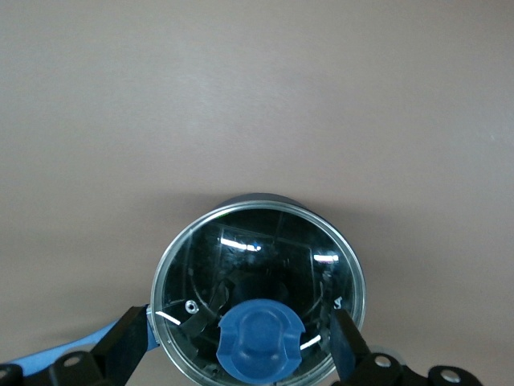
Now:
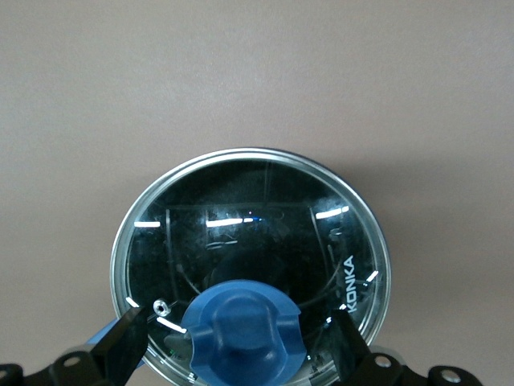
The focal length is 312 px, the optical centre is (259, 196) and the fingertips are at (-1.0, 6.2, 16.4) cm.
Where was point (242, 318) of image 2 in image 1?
[260, 326]
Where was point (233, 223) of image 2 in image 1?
[248, 251]
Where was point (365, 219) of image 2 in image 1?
[353, 267]
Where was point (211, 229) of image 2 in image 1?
[231, 253]
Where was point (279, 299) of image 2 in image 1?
[292, 317]
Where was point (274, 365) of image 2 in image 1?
[276, 364]
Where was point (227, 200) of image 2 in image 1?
[246, 231]
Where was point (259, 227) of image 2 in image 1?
[268, 256]
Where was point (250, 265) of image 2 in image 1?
[264, 287]
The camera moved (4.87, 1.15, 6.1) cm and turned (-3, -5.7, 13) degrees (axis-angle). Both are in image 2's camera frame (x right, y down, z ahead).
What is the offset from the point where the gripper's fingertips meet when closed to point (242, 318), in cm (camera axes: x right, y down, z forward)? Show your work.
In image 1: (260, 326)
Lens distortion: small
Without the rotation = (260, 326) rotated by (3, 5.7, -13) degrees = (318, 302)
Shift in x = 318 - 242 = 76 px
Pixels from centre = 318 - 259 = 59 px
Depth = (focal length * move right - pixels from centre * move ahead) / shift = (312 * 4.87 - 59 * 6.1) / 76 = (1519.44 - 359.9) / 76 = 1159.54 / 76 = 15.3 cm
Right of the camera = (x - centre x) * depth / focal length = (242 - 259) * 15.3 / 312 = -0.8 cm
Down from the camera = (y - centre y) * depth / focal length = (318 - 196) * 15.3 / 312 = 6.0 cm
From the fingertips = (right, down, depth) - fingertips = (-0.8, 6.0, 15.3) - (-1.0, 6.2, 16.4) = (0.2, -0.2, -1.1) cm
Between the fingers? yes
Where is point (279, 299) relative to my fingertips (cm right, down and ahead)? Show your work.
In image 1: (292, 317)
Lens distortion: small
Without the rotation = (292, 317) rotated by (3, 5.7, -13) degrees = (347, 287)
Shift in x = 347 - 279 = 68 px
Pixels from centre = 347 - 259 = 88 px
Depth = (focal length * move right - pixels from centre * move ahead) / shift = (312 * 4.87 - 88 * 6.1) / 68 = (1519.44 - 536.8) / 68 = 982.64 / 68 = 14.5 cm
Right of the camera = (x - centre x) * depth / focal length = (279 - 259) * 14.5 / 312 = 0.9 cm
Down from the camera = (y - centre y) * depth / focal length = (299 - 196) * 14.5 / 312 = 4.8 cm
From the fingertips = (right, down, depth) - fingertips = (0.9, 4.8, 14.5) - (-1.0, 6.2, 16.4) = (1.9, -1.4, -1.9) cm
Between the fingers? maybe
